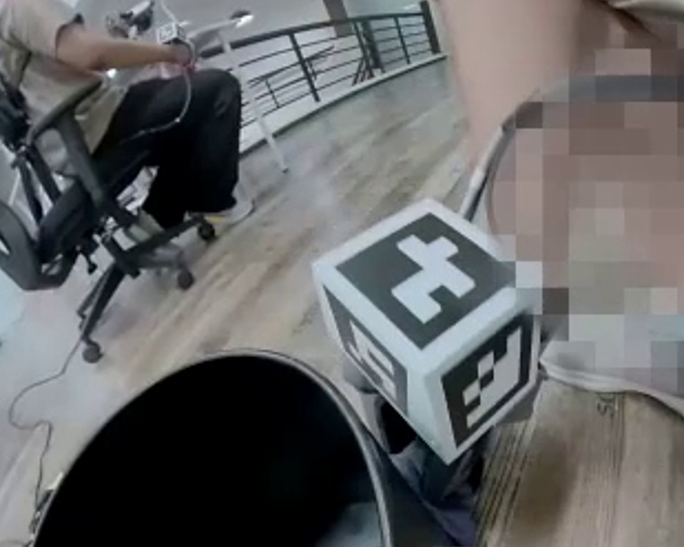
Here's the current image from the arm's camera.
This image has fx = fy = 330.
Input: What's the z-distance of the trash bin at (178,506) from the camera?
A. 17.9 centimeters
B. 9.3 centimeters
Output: A
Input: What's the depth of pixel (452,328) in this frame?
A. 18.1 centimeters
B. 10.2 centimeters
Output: B
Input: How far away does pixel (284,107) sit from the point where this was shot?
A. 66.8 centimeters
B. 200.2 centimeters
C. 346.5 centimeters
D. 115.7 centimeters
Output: C
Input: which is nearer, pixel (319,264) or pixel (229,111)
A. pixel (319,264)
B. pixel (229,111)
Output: A
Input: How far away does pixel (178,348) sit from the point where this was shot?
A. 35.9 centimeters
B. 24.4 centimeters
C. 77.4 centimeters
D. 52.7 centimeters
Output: C
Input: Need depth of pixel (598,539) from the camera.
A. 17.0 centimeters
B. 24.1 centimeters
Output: A
